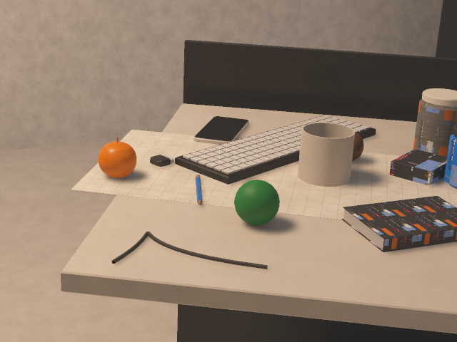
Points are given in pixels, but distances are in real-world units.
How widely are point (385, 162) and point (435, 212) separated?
28.2cm

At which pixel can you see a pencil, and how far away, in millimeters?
[198,189], 1267 millimeters

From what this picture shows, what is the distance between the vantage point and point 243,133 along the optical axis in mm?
1585

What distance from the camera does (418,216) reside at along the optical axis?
1.174 m

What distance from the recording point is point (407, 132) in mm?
1645

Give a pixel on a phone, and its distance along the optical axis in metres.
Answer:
(221, 130), 1.568 metres

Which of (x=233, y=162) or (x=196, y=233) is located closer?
(x=196, y=233)

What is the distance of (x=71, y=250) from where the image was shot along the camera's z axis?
2.800 metres

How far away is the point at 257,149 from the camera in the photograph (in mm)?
1439

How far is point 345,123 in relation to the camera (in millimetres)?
1622

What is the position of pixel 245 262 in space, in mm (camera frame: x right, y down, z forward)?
(22, 121, 1041)

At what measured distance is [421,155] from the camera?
1420mm

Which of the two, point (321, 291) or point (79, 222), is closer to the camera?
point (321, 291)

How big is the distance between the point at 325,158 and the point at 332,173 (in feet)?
0.097

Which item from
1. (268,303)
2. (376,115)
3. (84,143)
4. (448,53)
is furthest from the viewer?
(448,53)

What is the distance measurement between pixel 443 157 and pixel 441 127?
0.068 metres

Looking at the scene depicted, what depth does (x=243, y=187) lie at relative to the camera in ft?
3.765

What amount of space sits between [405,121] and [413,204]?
535 mm

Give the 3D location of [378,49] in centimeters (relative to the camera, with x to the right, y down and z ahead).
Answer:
(84.9, -68.7, 447.7)
